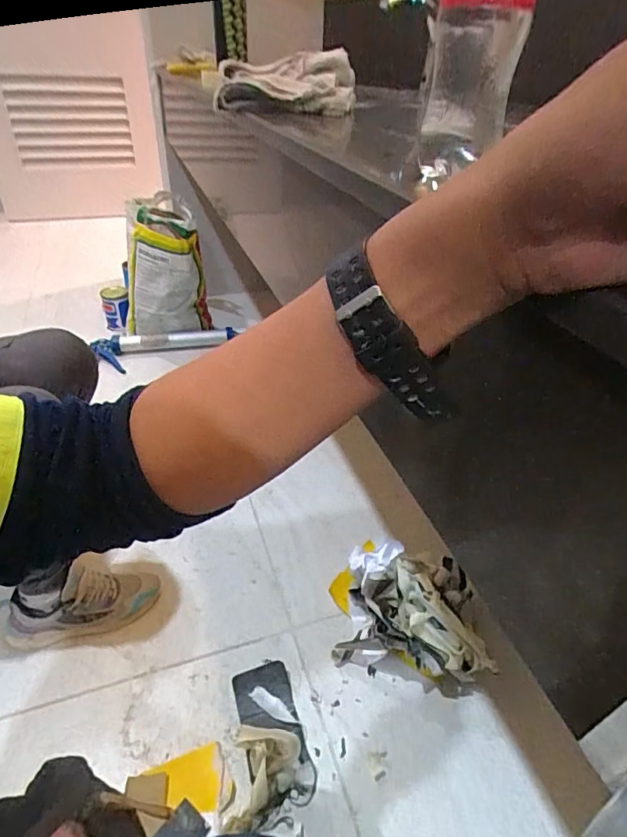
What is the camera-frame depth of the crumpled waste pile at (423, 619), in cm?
91.2
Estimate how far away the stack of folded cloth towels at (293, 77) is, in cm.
63.1
